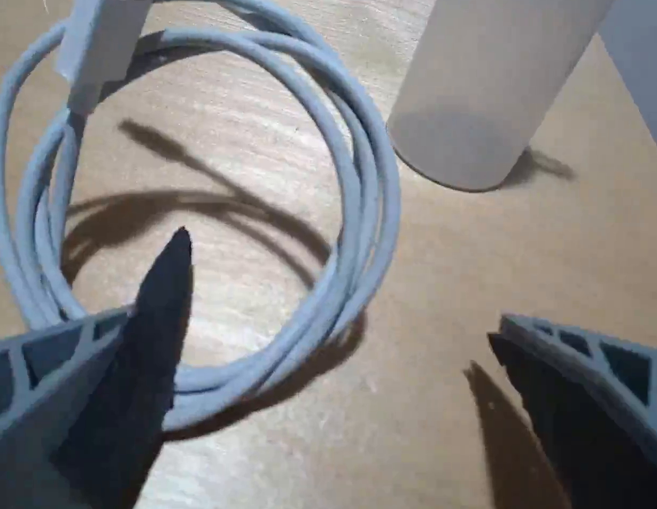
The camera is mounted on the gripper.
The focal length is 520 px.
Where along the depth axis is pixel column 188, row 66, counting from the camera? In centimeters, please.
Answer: Approximately 19.4 cm.
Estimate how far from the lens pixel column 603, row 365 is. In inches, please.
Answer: Looks like 3.1 in.
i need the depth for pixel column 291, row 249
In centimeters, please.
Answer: Estimated at 14.8 cm.
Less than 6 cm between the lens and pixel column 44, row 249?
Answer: Nope.
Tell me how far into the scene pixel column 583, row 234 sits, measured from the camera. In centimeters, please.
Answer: Looks like 18.8 cm.
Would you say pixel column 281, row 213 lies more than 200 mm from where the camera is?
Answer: Nope.
